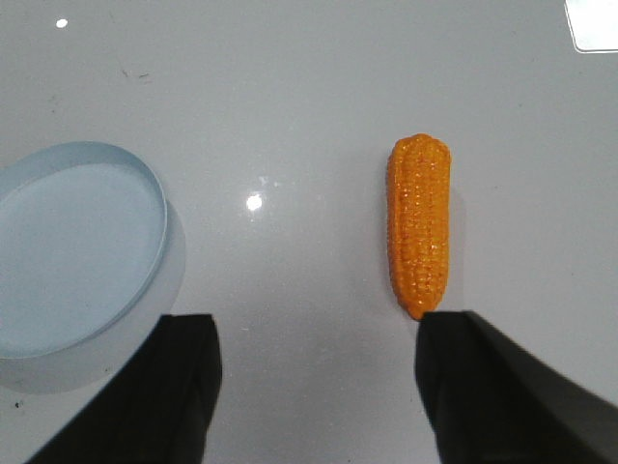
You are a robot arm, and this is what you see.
I'm about to grab the corn at pixel <419, 161>. How wide is it?
Options: 8.7 cm | 4.0 cm | 1.8 cm | 18.9 cm
Answer: 4.0 cm
Depth-wise, which is further back, the corn at pixel <419, 161> or the plate at pixel <84, 210>?
Options: the plate | the corn
Answer: the plate
How long would the corn at pixel <419, 161> be if I held it up to a ruler?
Options: 13.3 cm | 27.8 cm
Answer: 13.3 cm
